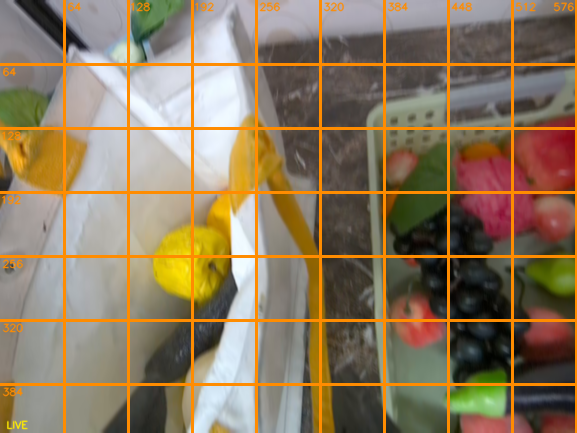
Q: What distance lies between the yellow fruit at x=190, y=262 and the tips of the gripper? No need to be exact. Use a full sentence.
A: The distance from the fingertips to the yellow fruit at x=190, y=262 is 7 in.
